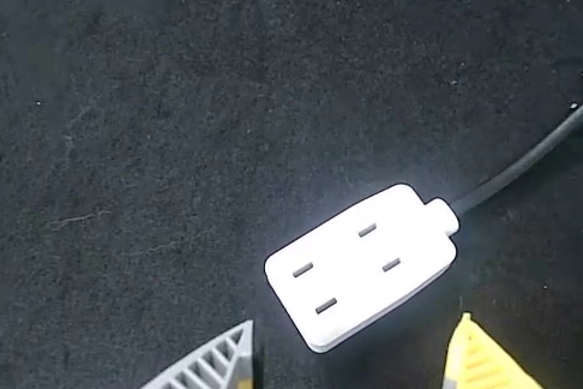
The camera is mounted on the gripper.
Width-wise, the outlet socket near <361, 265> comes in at 3 centimeters.
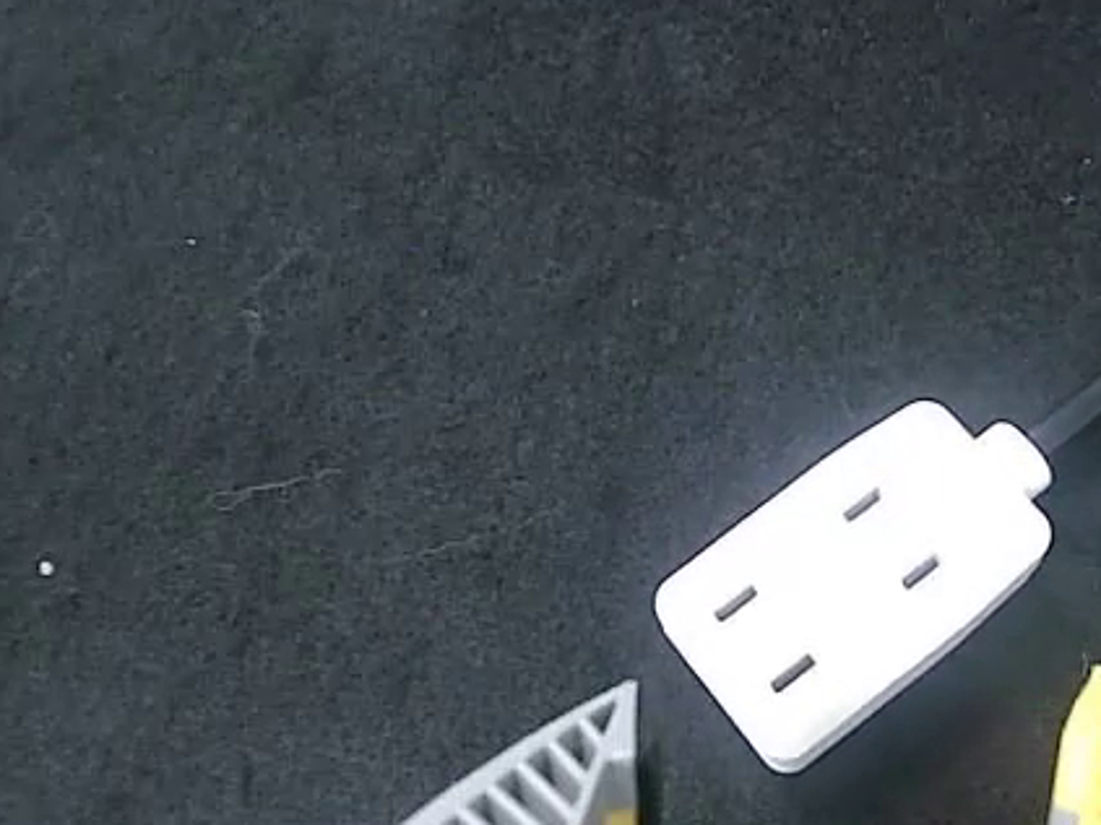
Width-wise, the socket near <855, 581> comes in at 3 centimeters.
